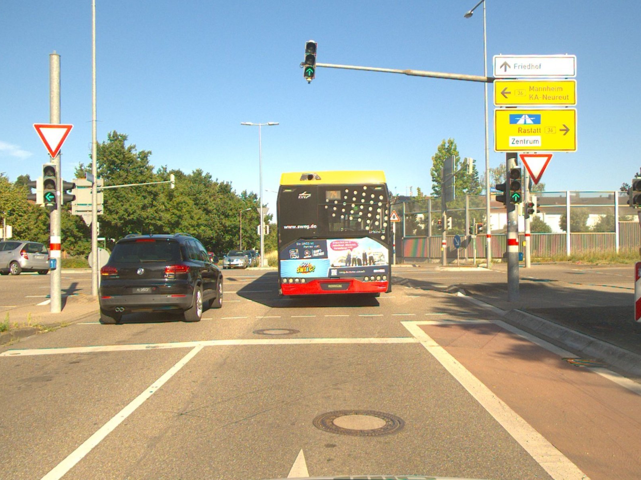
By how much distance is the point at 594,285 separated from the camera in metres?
19.4

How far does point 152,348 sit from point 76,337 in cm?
226

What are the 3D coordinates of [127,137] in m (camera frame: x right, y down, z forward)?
(-20.60, -10.57, 70.37)

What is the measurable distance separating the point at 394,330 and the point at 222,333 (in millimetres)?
2911

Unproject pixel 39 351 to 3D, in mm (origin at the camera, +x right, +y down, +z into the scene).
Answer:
(-4101, 1551, 9658)

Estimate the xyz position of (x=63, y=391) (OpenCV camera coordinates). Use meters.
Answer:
(-2.69, 1.52, 6.92)

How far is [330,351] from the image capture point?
29.3ft

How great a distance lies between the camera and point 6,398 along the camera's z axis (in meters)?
6.81

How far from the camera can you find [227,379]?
7.15m

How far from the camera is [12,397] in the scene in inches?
268

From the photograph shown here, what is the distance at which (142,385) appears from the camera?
7.02 meters

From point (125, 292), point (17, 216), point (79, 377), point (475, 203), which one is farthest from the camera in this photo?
point (475, 203)

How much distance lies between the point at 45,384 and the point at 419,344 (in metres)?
5.03

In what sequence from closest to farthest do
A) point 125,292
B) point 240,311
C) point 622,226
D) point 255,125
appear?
1. point 125,292
2. point 240,311
3. point 255,125
4. point 622,226

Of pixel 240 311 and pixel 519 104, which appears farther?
pixel 519 104

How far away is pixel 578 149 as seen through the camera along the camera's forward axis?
15456mm

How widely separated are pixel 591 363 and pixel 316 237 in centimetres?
704

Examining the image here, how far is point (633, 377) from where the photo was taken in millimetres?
7927

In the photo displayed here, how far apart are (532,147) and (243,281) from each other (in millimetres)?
12104

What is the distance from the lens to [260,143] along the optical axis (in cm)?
4105

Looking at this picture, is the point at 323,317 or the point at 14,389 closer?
the point at 14,389

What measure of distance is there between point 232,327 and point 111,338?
204 cm

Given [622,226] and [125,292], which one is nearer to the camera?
[125,292]
